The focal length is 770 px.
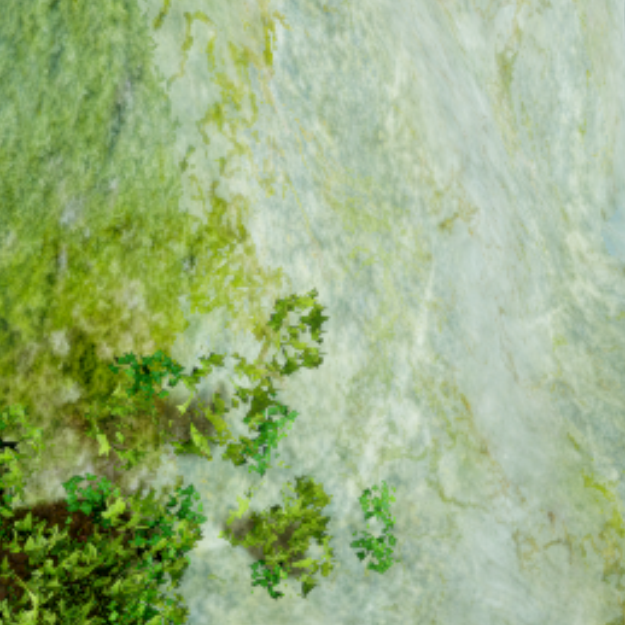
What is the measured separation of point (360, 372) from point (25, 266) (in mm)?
4101

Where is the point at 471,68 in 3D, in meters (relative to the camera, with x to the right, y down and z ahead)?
(2.94, -4.28, 14.32)

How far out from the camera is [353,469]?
1007 centimetres

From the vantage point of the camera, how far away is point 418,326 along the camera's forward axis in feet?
37.2

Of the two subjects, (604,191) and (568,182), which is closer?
(568,182)

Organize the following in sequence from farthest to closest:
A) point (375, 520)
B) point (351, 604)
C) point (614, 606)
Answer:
point (614, 606)
point (375, 520)
point (351, 604)

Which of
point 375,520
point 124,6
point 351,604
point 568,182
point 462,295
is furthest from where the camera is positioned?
point 568,182

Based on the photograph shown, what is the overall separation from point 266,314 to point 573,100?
11265mm

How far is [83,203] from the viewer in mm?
8039

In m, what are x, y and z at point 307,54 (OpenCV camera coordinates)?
(0.06, -2.95, 9.86)

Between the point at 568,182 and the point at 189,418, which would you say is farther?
the point at 568,182

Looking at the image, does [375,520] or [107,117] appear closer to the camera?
[107,117]

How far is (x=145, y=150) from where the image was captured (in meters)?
8.05

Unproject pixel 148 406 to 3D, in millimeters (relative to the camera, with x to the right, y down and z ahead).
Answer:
(-1640, 1042, 8628)

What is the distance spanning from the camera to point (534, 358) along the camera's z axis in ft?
43.2

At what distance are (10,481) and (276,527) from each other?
2861mm

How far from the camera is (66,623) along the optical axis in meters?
7.30

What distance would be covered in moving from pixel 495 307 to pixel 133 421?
656 cm

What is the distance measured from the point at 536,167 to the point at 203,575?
1124 cm

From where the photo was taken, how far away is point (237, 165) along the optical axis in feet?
28.7

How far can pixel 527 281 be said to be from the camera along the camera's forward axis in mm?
13645

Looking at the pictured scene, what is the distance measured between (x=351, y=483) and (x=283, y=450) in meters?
1.09

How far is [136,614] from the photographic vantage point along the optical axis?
7.41m
